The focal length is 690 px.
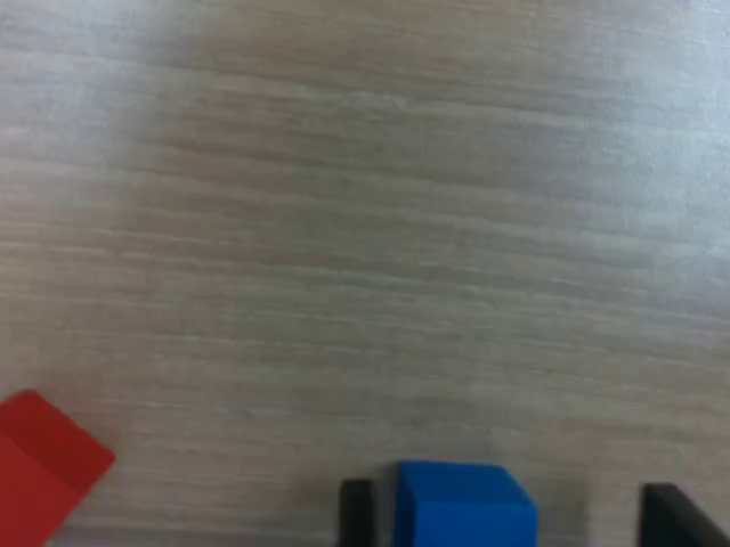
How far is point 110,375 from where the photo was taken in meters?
0.160

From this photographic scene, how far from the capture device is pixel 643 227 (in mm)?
169

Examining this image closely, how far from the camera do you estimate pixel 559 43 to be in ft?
0.541

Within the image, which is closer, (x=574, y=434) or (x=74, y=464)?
(x=74, y=464)

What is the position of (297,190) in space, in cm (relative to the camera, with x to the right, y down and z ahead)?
(-1.5, -2.0, 16.1)

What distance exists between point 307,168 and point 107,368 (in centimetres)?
6.5

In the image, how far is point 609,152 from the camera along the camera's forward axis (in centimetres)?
16.7

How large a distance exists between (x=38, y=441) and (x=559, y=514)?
4.69 inches

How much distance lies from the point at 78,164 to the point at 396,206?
72 mm

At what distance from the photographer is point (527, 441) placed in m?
0.169

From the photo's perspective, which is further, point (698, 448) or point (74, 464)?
point (698, 448)

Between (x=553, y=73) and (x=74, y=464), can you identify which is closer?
(x=74, y=464)

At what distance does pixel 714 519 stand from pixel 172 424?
134 mm

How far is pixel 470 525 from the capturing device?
0.143m

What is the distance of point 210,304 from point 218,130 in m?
0.040

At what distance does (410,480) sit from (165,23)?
0.115m

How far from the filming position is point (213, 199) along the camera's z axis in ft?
0.524

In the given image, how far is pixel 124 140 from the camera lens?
15.7 cm

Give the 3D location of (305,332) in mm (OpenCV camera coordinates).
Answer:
(-14, 13, 163)

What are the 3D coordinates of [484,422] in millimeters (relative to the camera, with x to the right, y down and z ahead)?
(29, 35, 168)

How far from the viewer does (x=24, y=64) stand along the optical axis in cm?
15.5
